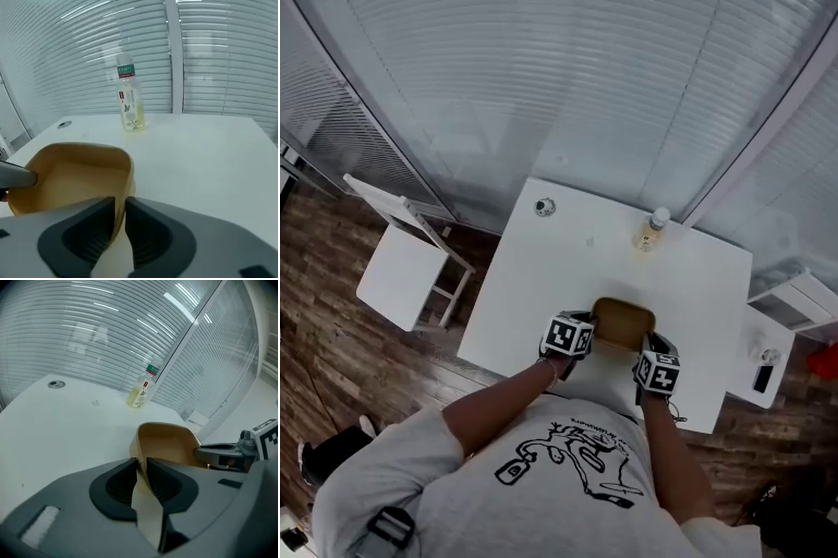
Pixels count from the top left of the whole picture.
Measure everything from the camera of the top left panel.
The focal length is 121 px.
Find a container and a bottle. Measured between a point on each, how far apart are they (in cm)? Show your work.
Container: pixel (76, 174), depth ≈ 17.8 cm
Bottle: pixel (129, 101), depth ≈ 28.1 cm
Difference in the image plane ≈ 16.9 cm
Depth difference = 28.1 - 17.8 = 10.3 cm
Total distance = sqrt(difference in the image plane^2 + depth difference^2) = sqrt(16.9^2 + 10.3^2) = 19.8 cm
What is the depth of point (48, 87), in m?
0.53
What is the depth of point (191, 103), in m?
0.37
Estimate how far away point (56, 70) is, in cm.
46.0
